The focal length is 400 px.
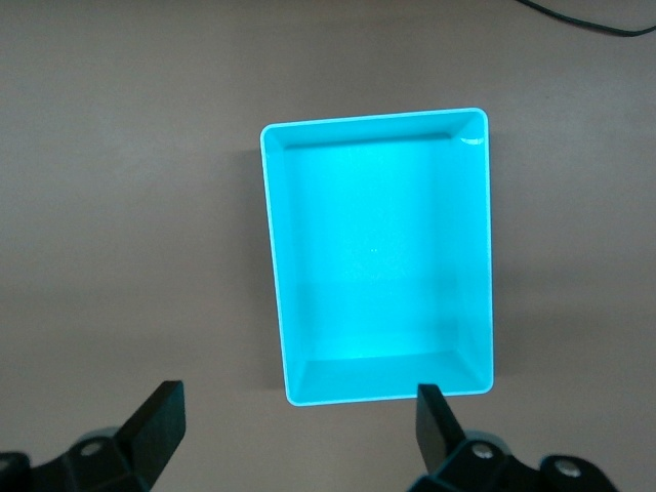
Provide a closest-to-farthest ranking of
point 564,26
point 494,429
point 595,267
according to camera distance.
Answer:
point 564,26, point 595,267, point 494,429

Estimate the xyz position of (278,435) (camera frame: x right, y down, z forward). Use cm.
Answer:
(-7.0, 24.9, 52.4)

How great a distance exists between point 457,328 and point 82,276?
476mm

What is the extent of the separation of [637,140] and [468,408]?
0.383 meters

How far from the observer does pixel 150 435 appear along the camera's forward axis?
0.398 ft

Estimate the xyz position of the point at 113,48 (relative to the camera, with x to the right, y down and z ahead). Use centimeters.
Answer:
(-25.2, -23.0, 45.4)

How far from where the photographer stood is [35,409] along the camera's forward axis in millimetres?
525

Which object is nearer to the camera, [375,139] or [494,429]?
[375,139]

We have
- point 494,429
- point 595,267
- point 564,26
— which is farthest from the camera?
point 494,429

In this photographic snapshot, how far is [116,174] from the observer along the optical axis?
18.74 inches

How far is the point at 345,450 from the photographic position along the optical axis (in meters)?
0.525

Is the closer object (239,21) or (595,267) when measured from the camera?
(239,21)

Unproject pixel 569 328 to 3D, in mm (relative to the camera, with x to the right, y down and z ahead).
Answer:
(301, 102, 496)

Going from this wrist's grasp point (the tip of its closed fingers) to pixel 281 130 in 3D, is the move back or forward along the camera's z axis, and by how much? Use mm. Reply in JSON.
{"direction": "forward", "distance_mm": 232}

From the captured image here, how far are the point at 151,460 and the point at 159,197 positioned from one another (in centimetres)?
40.9

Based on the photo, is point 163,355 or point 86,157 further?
point 163,355

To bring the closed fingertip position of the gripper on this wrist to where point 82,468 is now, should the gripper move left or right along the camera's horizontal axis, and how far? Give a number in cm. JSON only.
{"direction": "left", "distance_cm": 5.1}

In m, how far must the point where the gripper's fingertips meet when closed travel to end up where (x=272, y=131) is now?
0.295

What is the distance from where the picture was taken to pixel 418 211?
18.80 inches

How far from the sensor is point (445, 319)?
1.626 ft

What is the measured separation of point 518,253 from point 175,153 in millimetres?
431

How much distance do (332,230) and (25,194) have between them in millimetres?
380

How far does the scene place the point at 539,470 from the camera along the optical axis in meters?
0.100

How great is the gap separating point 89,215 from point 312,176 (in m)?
0.278

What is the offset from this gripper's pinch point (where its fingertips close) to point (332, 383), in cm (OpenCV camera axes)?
(1.3, 9.7, 29.1)

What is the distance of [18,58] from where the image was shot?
1.503ft

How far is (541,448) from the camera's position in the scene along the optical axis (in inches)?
20.46
